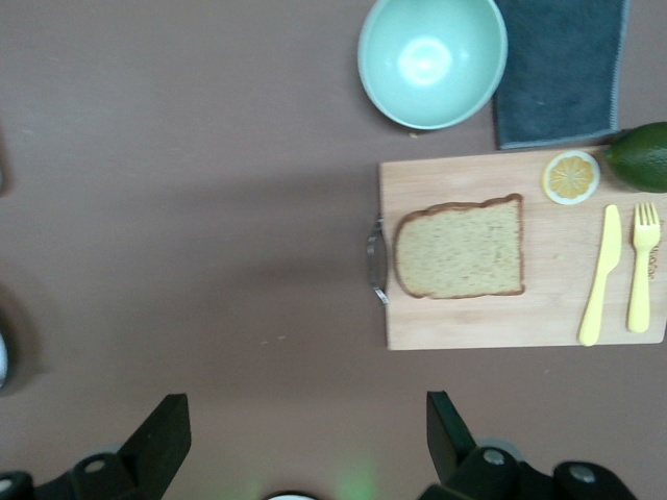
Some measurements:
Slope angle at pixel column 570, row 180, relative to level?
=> 2 deg.
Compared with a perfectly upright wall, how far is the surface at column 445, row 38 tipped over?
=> 68 deg.
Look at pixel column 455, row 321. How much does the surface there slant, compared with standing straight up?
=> 89 deg.
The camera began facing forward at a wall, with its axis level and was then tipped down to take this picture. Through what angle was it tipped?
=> 72 deg.
